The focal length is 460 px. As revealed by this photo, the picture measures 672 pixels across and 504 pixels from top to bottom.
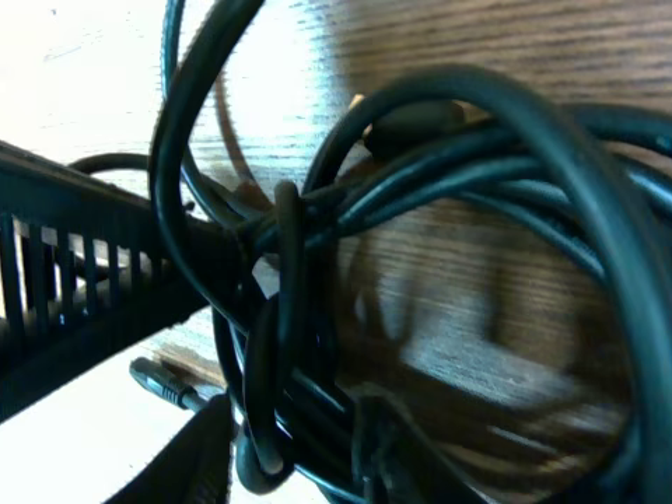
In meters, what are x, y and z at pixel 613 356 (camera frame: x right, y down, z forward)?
(0.057, 0.022, 0.098)

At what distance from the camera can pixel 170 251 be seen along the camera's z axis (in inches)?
3.93

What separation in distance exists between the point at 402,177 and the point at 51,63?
22.1cm

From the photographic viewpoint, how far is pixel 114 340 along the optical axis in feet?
0.319

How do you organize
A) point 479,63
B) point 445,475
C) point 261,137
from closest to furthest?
1. point 445,475
2. point 479,63
3. point 261,137

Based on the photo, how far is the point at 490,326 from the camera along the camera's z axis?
11.2cm

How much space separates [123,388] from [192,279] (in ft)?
0.486

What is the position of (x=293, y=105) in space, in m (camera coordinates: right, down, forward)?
(-0.013, -0.044, 0.137)

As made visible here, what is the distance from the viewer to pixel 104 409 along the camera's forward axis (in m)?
0.232

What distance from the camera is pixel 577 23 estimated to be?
94 mm

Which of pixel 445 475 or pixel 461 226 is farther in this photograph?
pixel 461 226

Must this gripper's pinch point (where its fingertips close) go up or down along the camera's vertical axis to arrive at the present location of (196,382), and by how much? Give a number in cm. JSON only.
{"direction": "down", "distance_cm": 1.9}

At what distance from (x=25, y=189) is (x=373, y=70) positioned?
8.7 centimetres

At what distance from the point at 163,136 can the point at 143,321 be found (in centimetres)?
4.3

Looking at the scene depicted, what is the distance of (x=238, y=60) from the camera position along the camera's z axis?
147mm

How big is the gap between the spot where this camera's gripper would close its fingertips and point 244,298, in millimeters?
34

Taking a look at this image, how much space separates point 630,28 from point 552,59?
0.013 m

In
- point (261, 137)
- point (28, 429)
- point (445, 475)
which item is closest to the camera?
point (445, 475)

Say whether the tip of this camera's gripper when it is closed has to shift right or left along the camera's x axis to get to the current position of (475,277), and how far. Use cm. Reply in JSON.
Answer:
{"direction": "right", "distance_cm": 4.1}

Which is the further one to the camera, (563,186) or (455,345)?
(455,345)

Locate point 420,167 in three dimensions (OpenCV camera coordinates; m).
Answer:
(0.016, -0.016, 0.090)

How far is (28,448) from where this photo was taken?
0.309 meters

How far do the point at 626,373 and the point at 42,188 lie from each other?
12.2 cm

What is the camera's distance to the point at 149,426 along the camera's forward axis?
0.208 metres

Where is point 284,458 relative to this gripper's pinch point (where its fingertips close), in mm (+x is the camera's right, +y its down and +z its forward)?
(-6, 19, 22)

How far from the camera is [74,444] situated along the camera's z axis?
260 millimetres

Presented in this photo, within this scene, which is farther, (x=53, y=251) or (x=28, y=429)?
(x=28, y=429)
